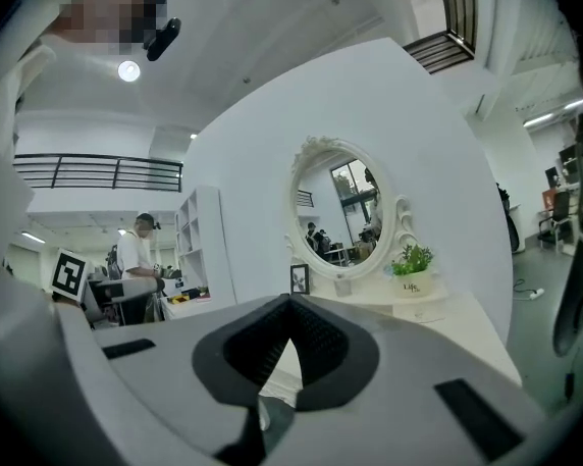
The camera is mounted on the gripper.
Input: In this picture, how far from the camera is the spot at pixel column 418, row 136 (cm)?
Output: 46 cm
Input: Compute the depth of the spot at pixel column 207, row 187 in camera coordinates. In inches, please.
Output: 63 in
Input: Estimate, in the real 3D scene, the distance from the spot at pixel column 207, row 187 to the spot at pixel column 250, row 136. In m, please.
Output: 0.80 m
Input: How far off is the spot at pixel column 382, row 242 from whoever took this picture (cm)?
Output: 58 cm
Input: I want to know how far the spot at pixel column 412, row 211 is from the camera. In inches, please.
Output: 20 in
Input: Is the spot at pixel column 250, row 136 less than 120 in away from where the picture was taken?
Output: yes
